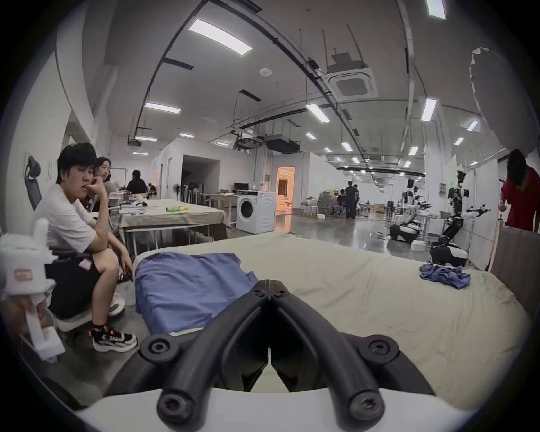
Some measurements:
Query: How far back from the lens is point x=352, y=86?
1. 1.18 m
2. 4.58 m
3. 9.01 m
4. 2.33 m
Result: 4. 2.33 m
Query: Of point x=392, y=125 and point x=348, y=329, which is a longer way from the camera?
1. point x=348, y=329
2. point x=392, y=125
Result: 2. point x=392, y=125
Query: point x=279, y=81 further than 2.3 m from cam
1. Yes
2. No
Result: 1. Yes
